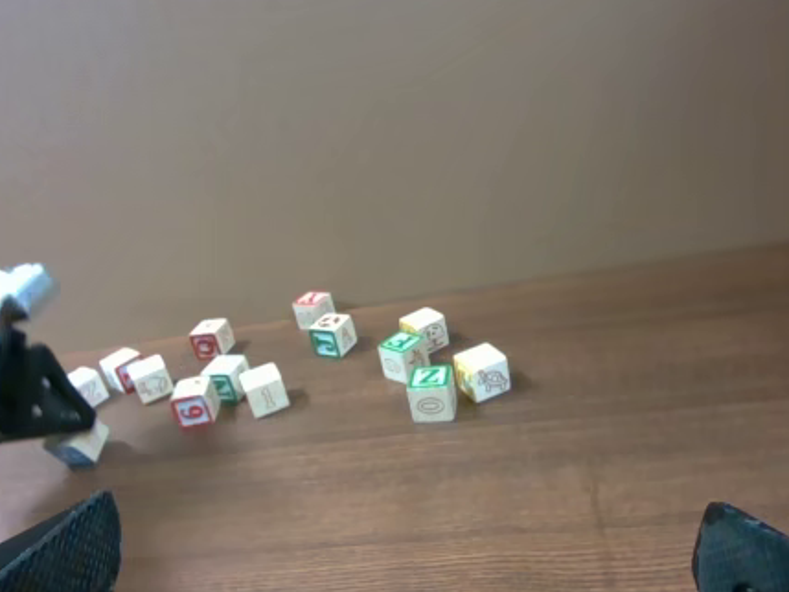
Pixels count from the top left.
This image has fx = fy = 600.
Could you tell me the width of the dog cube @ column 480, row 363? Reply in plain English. The real width of the dog cube @ column 480, row 363 is roughly 1.5 inches.
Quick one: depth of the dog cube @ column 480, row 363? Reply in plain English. The distance between the lens and the dog cube @ column 480, row 363 is 17.3 inches.
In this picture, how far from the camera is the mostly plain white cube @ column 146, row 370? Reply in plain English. By my estimate, the mostly plain white cube @ column 146, row 370 is 20.9 inches from the camera.
